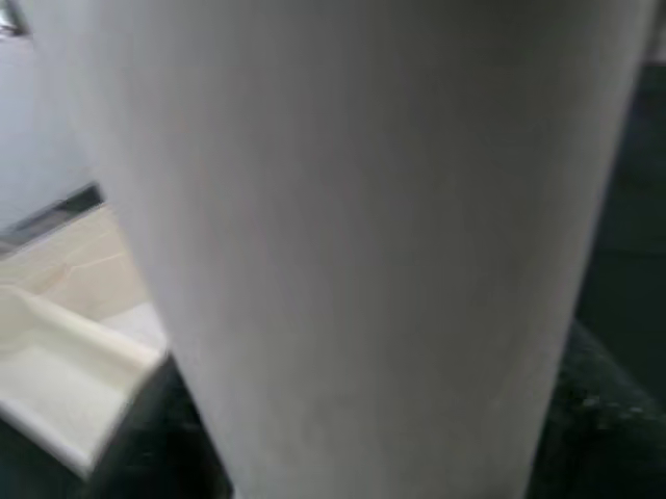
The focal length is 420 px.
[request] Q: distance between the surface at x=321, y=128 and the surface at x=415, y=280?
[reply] 0.020 meters
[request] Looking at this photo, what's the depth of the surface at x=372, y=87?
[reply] 0.040 meters
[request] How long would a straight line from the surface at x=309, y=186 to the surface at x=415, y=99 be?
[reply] 0.014 meters
